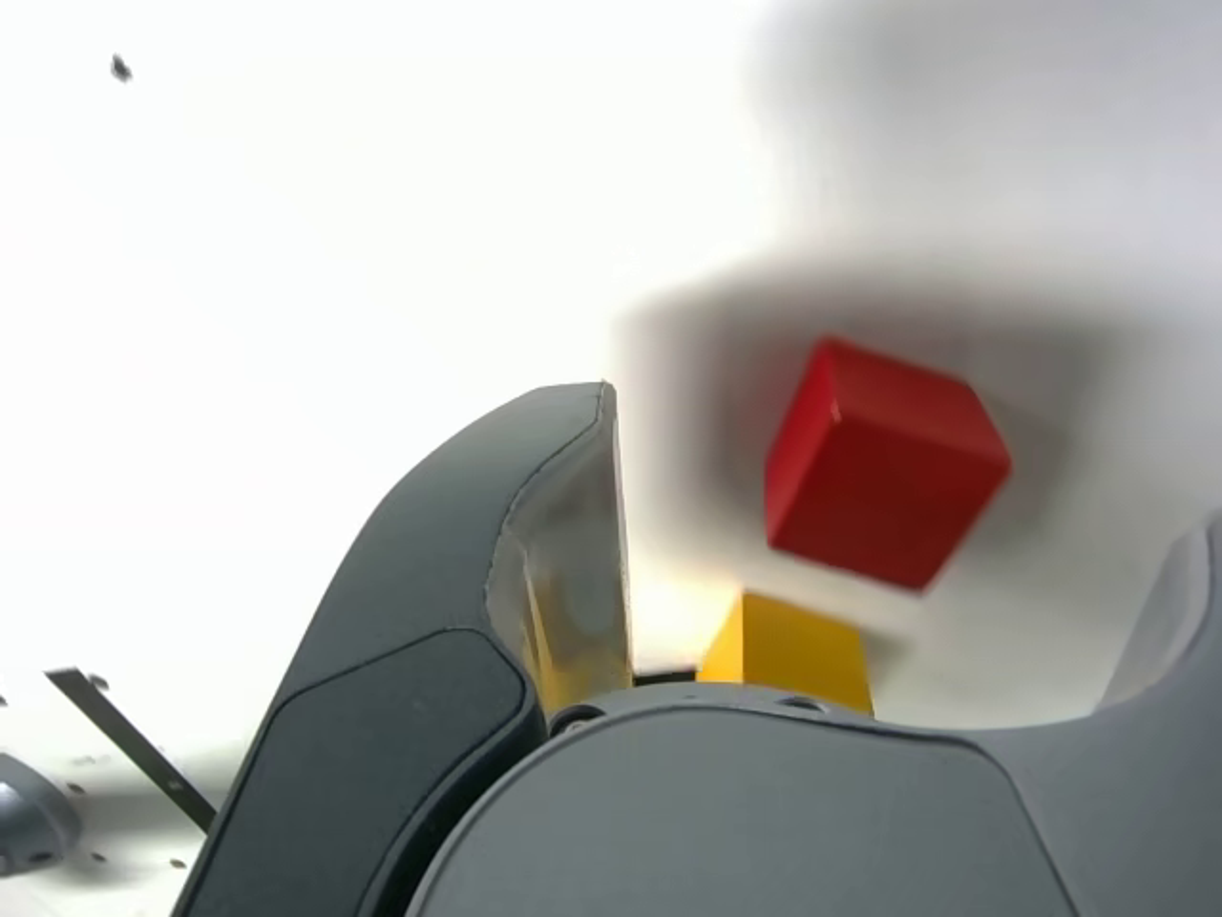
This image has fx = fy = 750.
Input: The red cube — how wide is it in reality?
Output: 5.1 centimeters
